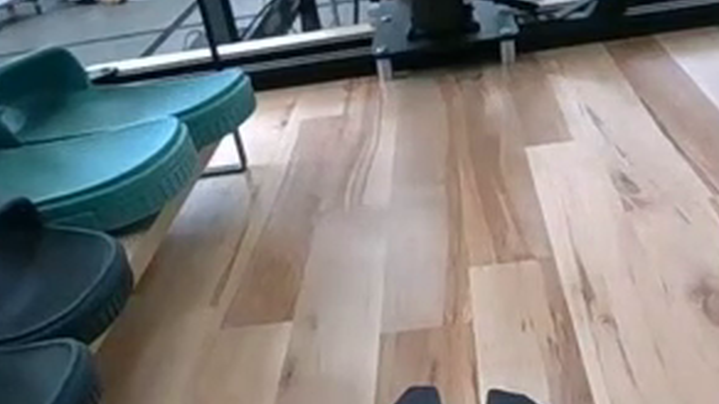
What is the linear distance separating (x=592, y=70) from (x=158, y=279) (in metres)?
0.399

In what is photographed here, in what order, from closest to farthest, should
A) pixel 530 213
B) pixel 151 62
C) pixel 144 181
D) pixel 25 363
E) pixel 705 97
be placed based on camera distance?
pixel 25 363 → pixel 144 181 → pixel 530 213 → pixel 705 97 → pixel 151 62

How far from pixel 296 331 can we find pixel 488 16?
449 mm

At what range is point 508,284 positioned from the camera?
0.405 meters

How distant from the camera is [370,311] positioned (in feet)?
1.329

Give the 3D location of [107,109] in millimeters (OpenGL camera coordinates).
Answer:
(-163, 59, -537)

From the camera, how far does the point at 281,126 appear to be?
2.240 ft

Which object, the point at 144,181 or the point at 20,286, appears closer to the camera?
the point at 20,286

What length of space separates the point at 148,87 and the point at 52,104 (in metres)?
0.065

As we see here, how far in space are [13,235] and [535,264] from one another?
0.829 feet

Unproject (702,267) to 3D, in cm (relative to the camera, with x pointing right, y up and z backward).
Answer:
(17.1, -3.2, -38.6)

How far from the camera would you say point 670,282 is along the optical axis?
0.379 m

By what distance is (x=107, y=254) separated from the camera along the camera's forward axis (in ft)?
1.136

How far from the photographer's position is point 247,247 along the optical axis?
19.42 inches

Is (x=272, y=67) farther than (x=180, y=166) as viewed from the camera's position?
Yes

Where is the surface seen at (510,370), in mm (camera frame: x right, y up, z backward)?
(67, -74, -344)

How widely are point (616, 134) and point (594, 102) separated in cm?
6.6

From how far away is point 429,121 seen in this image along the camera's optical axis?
2.064ft

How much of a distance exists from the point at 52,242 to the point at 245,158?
259 millimetres

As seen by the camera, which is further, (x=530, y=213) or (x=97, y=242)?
(x=530, y=213)

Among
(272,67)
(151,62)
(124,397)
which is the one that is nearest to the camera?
(124,397)

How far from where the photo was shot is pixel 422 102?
2.203ft

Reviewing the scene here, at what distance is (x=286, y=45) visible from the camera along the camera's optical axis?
83.3 centimetres
